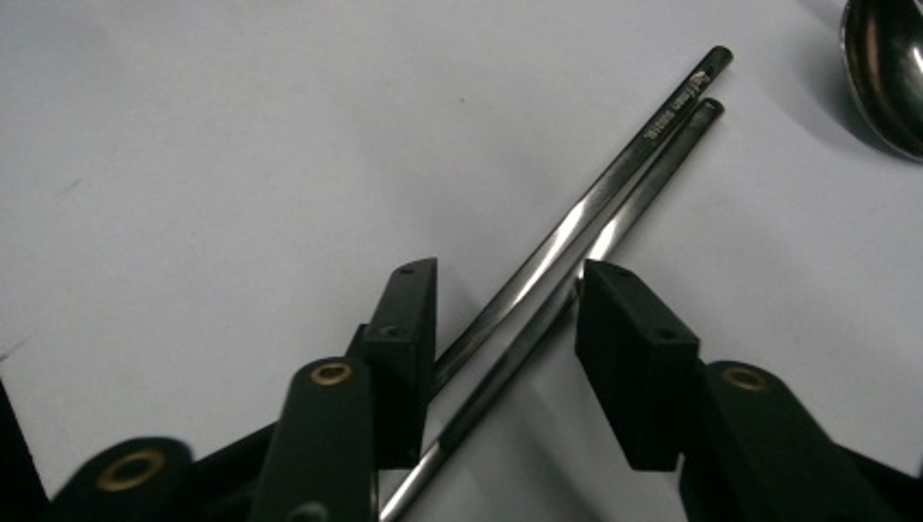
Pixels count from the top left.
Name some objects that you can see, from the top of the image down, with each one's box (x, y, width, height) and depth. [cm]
1. metal chopstick: [431, 46, 303, 350], 13.0 cm
2. metal chopstick: [381, 100, 342, 422], 12.8 cm

